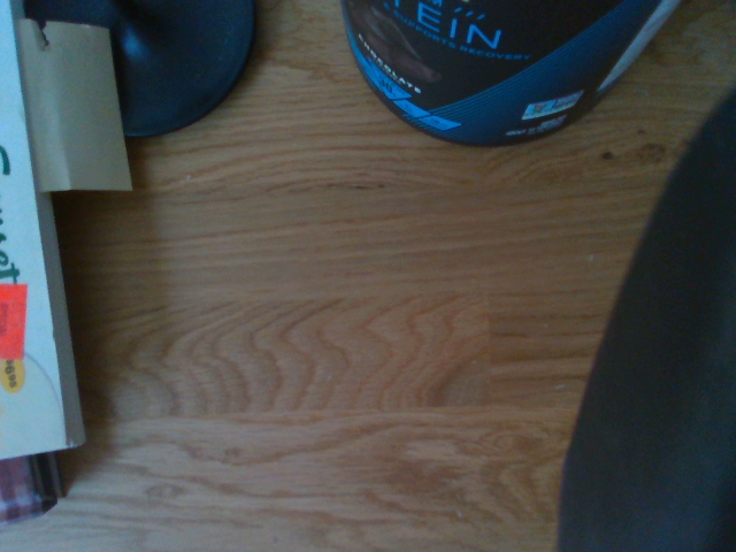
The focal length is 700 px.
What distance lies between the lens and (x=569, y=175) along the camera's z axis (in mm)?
312

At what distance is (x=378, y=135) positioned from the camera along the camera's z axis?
316mm

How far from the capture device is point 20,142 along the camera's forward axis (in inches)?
11.33

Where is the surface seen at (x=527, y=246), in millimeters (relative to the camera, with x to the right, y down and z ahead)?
(70, -10, 310)

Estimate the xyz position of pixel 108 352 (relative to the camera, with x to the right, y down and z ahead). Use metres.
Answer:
(-0.116, 0.037, 0.313)

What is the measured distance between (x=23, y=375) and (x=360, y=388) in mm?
137

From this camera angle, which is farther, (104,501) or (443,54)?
(104,501)

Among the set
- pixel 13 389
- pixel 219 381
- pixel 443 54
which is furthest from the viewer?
pixel 219 381

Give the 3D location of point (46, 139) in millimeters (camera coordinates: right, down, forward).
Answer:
(-134, -54, 292)

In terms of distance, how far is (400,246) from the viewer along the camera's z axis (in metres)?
0.312

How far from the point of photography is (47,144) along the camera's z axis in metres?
0.292

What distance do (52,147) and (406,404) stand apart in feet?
0.606

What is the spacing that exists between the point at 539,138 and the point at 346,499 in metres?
0.177

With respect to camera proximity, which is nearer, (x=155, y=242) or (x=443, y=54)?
(x=443, y=54)

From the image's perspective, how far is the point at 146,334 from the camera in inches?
12.34

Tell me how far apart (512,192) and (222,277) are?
136mm

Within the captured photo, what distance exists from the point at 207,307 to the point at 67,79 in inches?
4.46

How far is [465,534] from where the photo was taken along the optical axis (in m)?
0.302

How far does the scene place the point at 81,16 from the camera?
1.015 feet

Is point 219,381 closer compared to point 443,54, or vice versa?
point 443,54

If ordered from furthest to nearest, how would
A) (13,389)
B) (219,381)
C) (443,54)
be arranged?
(219,381) > (13,389) > (443,54)

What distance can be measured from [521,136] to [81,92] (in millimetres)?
187

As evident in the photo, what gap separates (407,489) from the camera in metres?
0.304
